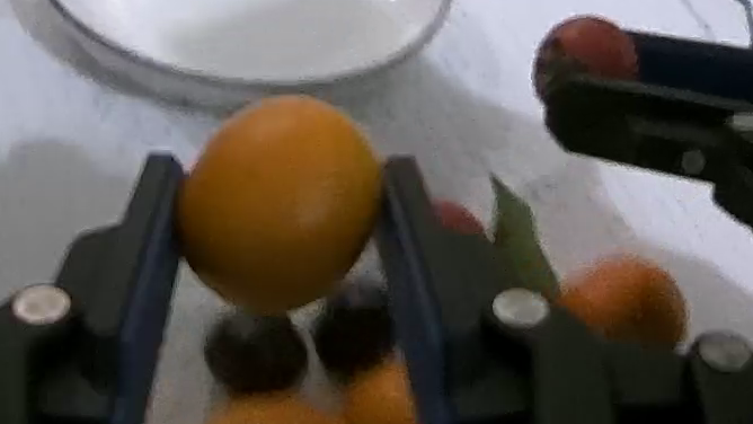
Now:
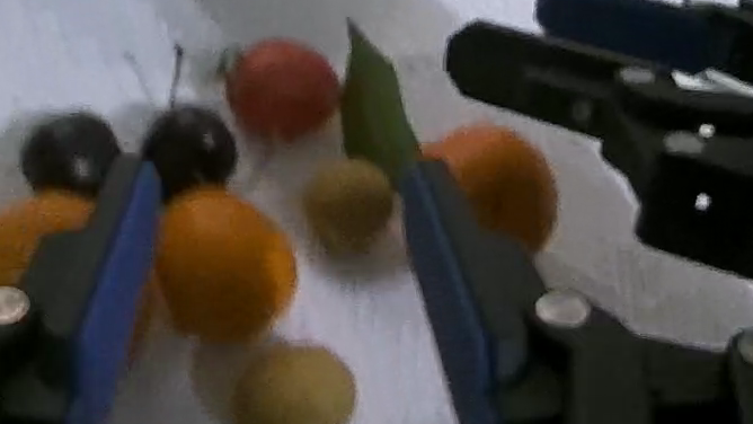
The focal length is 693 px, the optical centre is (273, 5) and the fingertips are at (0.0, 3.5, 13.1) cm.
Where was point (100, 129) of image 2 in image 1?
[286, 326]
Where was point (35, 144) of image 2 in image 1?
[220, 341]
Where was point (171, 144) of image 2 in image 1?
[350, 329]
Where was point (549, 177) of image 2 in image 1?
[679, 299]
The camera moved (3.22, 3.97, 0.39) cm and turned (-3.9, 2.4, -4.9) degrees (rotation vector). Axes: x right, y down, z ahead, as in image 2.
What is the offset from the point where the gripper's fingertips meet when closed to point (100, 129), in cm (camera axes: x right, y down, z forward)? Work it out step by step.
In image 1: (286, 326)
Lens distortion: too large to triangulate
Depth by eye ≈ 17.2 cm
Right of the camera ≈ -4.4 cm
Down from the camera ≈ 3.2 cm
From the fingertips = (right, down, depth) − fingertips = (-4.4, 3.2, 17.2) − (0.0, 3.5, 13.1) = (-4.4, -0.3, 4.1) cm
Between the fingers? no
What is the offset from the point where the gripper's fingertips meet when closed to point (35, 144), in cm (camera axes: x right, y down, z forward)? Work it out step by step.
In image 1: (220, 341)
Lens distortion: too large to triangulate
Depth by eye ≈ 16.3 cm
Right of the camera ≈ -5.9 cm
Down from the camera ≈ 3.5 cm
From the fingertips = (right, down, depth) − fingertips = (-5.9, 3.5, 16.3) − (0.0, 3.5, 13.1) = (-5.9, 0.0, 3.2) cm
Between the fingers? no
